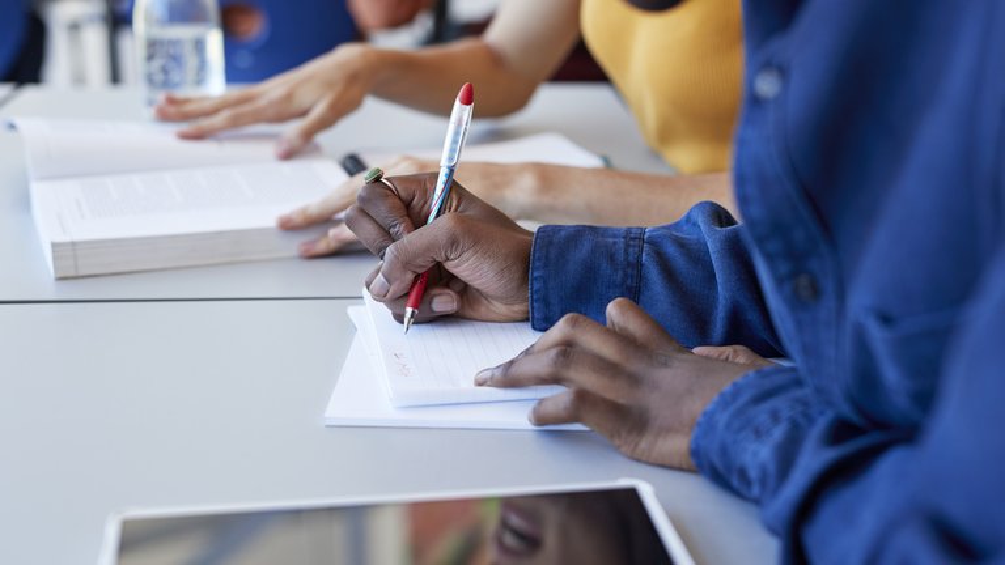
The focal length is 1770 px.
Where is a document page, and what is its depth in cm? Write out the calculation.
Pixel: (181, 200)
Edge pixels: (37, 213), (346, 177)
Apparent span = sqrt((346 - 37)**2 + (213 - 177)**2) = 311 px
Physical span ~ 21.3 cm
Distance = focal length * physical span / apparent span = 1770 * 21.3 / 311 = 121.2 cm
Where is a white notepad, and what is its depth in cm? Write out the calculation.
Pixel: (380, 411)
Edge pixels: (338, 382), (586, 429)
Apparent span = sqrt((586 - 338)**2 + (429 - 382)**2) = 252 px
Physical span ~ 13.3 cm
Distance = focal length * physical span / apparent span = 1770 * 13.3 / 252 = 93.4 cm
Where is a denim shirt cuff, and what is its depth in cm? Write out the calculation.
Pixel: (754, 430)
Edge pixels: (716, 481), (797, 372)
Apparent span = sqrt((797 - 716)**2 + (481 - 372)**2) = 136 px
Physical span ~ 6.6 cm
Distance = focal length * physical span / apparent span = 1770 * 6.6 / 136 = 85.9 cm
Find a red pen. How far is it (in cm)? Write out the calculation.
Pixel: (444, 185)
Edge pixels: (405, 331), (470, 83)
Apparent span = sqrt((470 - 405)**2 + (331 - 83)**2) = 256 px
Physical span ~ 15.0 cm
Distance = focal length * physical span / apparent span = 1770 * 15.0 / 256 = 103.7 cm
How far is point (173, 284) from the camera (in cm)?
111.5
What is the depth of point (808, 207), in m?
0.791
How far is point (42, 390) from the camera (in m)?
0.956
